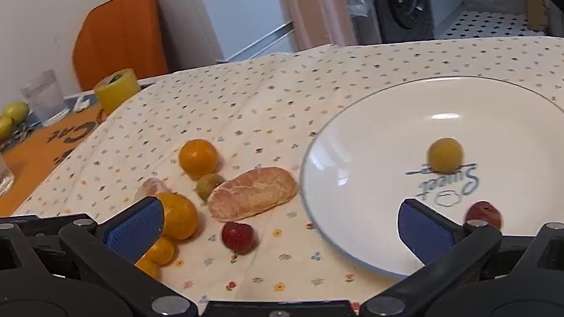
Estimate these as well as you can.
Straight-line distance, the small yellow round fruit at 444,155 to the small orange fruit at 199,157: 0.216 m.
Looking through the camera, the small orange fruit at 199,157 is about 0.337 m away.
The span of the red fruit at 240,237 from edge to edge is 0.026 m.
